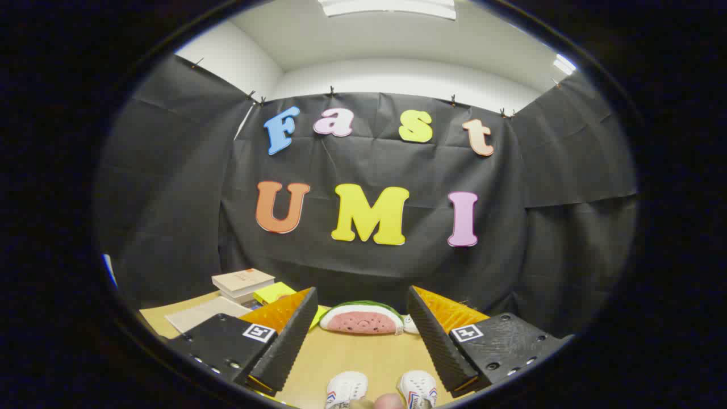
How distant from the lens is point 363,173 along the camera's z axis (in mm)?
923

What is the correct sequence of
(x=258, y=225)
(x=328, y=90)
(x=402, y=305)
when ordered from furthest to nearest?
(x=328, y=90)
(x=258, y=225)
(x=402, y=305)

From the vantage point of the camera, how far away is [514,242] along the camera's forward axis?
31.17 inches

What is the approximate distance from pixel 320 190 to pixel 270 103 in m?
1.047

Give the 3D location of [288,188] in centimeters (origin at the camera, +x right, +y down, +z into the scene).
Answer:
(-45.1, -12.4, 95.2)

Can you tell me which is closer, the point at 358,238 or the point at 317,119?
the point at 358,238

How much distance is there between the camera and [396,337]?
50.0 cm

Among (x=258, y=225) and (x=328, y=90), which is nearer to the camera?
(x=258, y=225)

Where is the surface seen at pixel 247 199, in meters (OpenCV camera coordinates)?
(-0.742, -0.060, 0.947)

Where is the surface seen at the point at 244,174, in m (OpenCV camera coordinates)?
(-0.803, -0.252, 0.964)

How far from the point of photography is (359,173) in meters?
0.926

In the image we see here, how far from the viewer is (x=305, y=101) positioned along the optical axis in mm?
1049

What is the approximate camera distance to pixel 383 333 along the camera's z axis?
53.1 cm

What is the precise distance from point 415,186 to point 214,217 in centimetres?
124.3

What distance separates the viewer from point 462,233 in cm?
83.2

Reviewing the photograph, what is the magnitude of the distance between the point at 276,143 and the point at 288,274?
914 mm

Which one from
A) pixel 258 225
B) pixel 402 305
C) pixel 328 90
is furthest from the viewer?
pixel 328 90

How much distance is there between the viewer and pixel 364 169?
3.034 feet

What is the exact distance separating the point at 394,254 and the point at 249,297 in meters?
0.704

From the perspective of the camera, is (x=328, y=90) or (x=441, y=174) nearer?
(x=441, y=174)

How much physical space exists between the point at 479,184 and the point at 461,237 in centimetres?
34.2

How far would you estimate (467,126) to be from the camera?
2.972ft

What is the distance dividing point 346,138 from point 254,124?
2.578 ft
